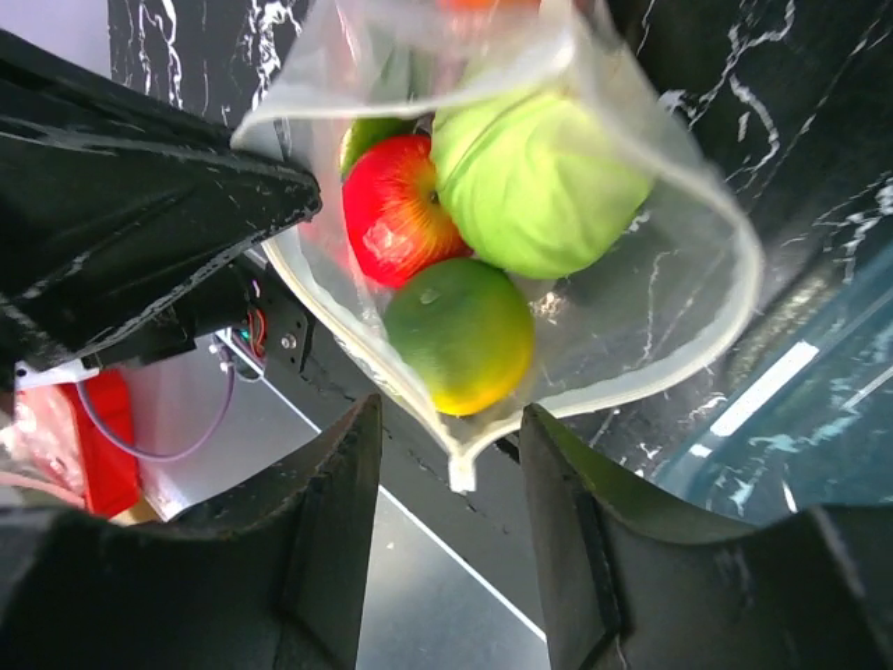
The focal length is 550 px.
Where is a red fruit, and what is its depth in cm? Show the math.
Pixel: (401, 231)
Edges: (374, 148), (419, 270)
Size in pixels = sqrt((419 - 374)^2 + (270 - 148)^2) = 130 px
Real size: about 6.4 cm
Distance = focal length * real size / size in pixels = 550 * 6.4 / 130 = 27.1 cm
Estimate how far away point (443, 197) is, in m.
0.25
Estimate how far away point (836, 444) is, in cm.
25.9
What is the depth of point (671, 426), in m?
0.31
